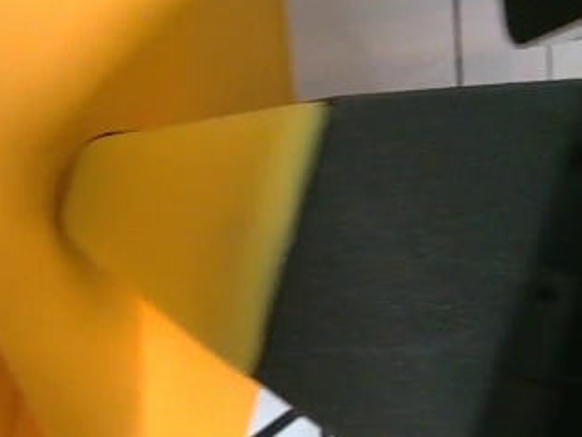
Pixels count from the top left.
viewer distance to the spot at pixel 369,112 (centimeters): 9.0
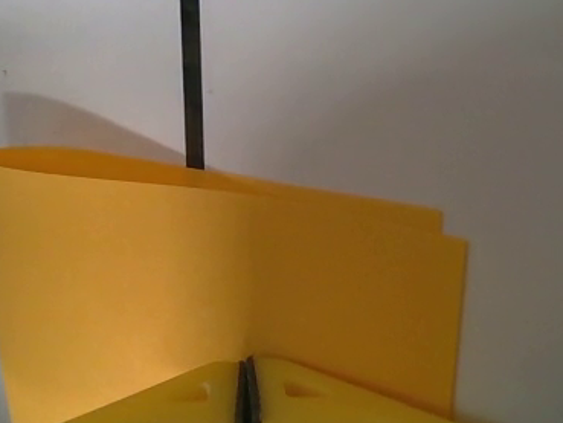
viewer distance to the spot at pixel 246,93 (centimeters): 8.3
